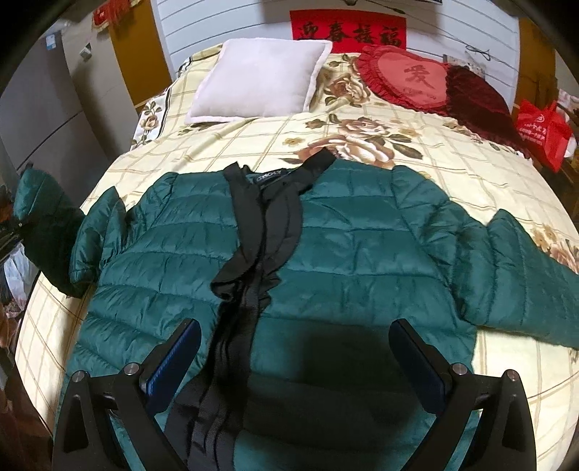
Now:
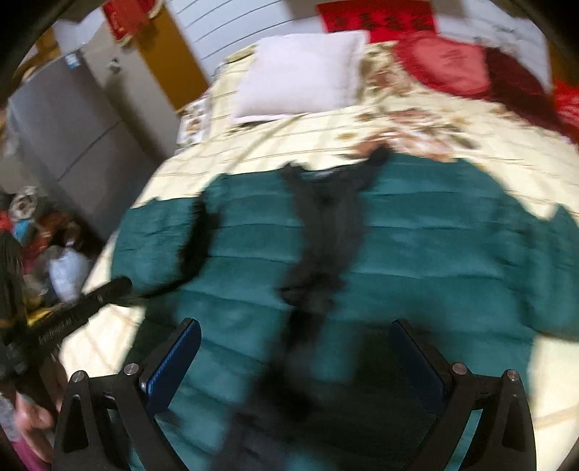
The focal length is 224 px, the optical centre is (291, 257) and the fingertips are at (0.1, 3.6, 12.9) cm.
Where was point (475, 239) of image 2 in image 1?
[410, 240]
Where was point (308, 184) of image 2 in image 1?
[251, 185]
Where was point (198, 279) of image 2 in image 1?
[139, 274]
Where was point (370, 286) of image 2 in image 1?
[304, 283]
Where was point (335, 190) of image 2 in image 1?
[275, 192]
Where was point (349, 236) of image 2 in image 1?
[286, 235]
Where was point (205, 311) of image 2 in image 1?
[144, 305]
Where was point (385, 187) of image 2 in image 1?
[323, 190]
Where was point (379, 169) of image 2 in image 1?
[318, 173]
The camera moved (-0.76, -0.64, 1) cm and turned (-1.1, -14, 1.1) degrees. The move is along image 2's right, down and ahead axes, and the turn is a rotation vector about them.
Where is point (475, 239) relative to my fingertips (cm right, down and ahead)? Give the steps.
Match in image 1: (410, 240)
Lens distortion: too large to triangulate
Estimated depth: about 15.8 cm
Right of the camera: about 17.4 cm
Down from the camera: about -1.7 cm
Offset = (right, down, depth) - fingertips = (17.4, -1.7, 15.8) - (0.1, 3.6, 12.9) = (17.3, -5.3, 2.9) cm
Would closing now pinch that exact spot? no
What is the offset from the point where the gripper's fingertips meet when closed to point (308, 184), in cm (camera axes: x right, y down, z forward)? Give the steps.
Match in image 1: (251, 185)
Lens distortion: small
Without the rotation = (251, 185) rotated by (1.1, 14, -1.1) degrees = (305, 182)
Disparity in x = 305 - 308 = -3 px, too small to triangulate
Estimated depth: about 27.1 cm
Right of the camera: about 2.1 cm
Down from the camera: about -9.2 cm
Offset = (right, down, depth) - fingertips = (2.1, -9.2, 27.1) - (0.1, 3.6, 12.9) = (2.0, -12.8, 14.2) cm
Would closing now pinch that exact spot? no
